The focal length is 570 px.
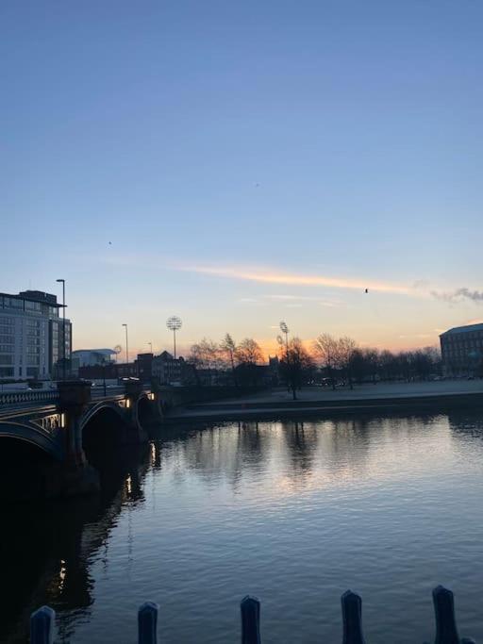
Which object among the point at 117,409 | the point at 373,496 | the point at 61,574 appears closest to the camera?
the point at 61,574

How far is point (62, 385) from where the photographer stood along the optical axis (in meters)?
37.8

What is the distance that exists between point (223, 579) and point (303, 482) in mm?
17141

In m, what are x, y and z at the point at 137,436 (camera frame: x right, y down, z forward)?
(-12.25, 13.41, 67.38)

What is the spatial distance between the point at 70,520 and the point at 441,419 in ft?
177

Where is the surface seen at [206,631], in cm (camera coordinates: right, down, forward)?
(-97, 848, 1571)

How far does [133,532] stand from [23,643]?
1145cm

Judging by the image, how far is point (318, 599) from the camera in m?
17.4

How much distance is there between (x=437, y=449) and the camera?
46781 millimetres

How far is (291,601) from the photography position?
17.3 metres

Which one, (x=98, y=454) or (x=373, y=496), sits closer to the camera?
(x=373, y=496)

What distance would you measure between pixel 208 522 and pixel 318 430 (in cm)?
4244

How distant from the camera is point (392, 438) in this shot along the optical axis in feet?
181

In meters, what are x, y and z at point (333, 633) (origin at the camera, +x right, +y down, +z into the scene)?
(2.41, 8.17, 15.05)

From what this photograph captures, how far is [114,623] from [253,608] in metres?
8.81

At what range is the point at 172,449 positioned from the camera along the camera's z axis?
6019 centimetres

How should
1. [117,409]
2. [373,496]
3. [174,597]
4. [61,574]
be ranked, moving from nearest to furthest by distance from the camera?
[174,597]
[61,574]
[373,496]
[117,409]

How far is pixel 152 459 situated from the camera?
53469mm

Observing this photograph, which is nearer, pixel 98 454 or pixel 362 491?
pixel 362 491

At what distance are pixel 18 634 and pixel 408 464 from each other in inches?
1175

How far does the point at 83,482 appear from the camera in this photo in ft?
121

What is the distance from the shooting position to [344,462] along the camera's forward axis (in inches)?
1681
